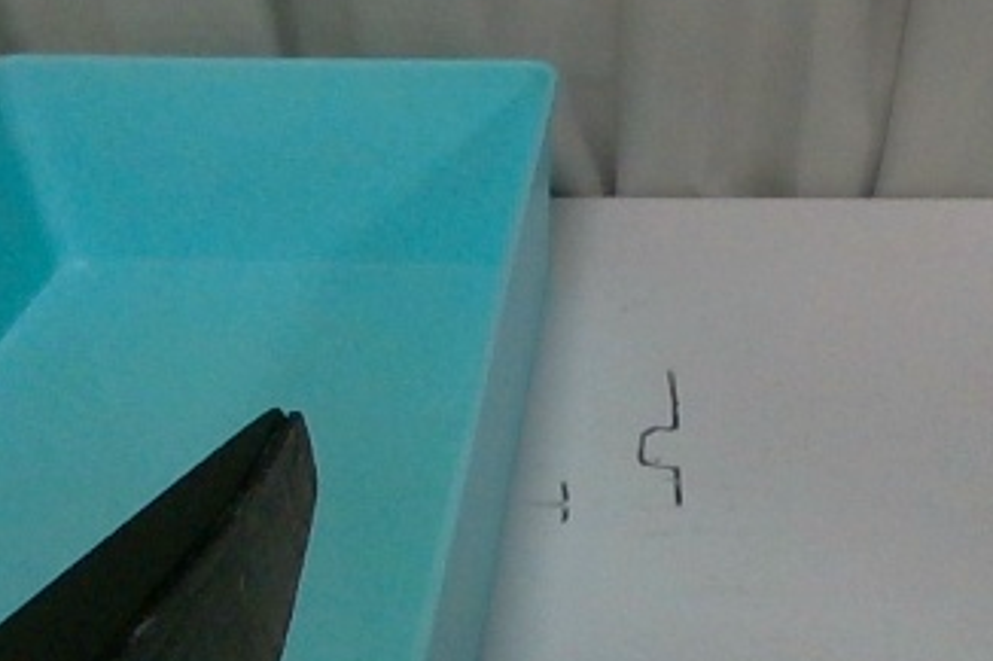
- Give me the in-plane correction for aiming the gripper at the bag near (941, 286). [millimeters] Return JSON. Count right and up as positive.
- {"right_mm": null, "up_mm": null}
- Find the teal bin. Give the pixel, then the depth in millimeters. Return JSON.
- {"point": [98, 452], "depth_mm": 449}
